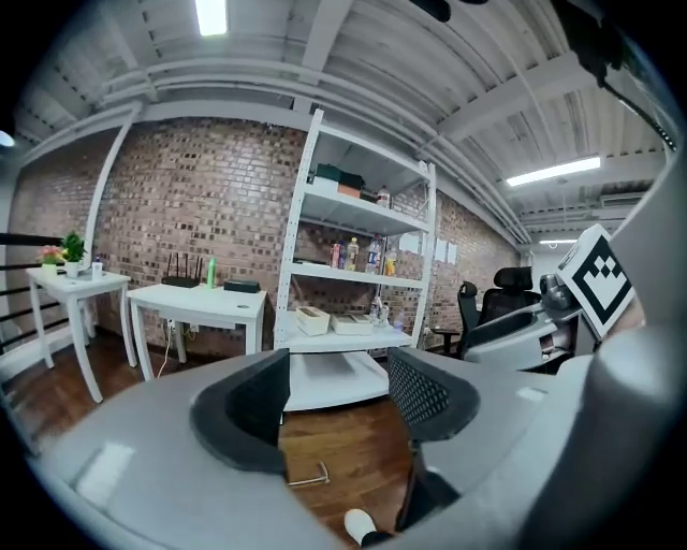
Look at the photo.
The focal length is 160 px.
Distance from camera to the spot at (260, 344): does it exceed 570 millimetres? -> yes
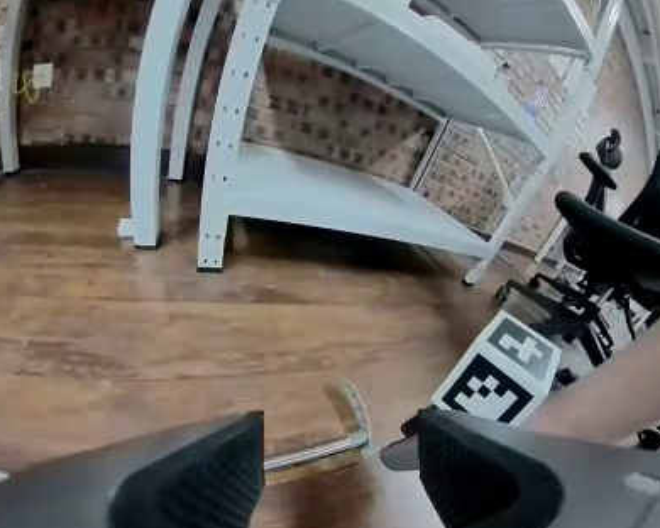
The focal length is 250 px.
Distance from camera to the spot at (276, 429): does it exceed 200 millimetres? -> yes
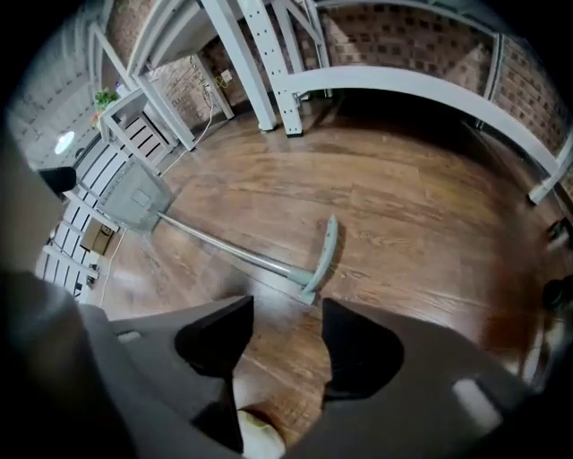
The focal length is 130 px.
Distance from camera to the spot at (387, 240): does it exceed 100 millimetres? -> yes
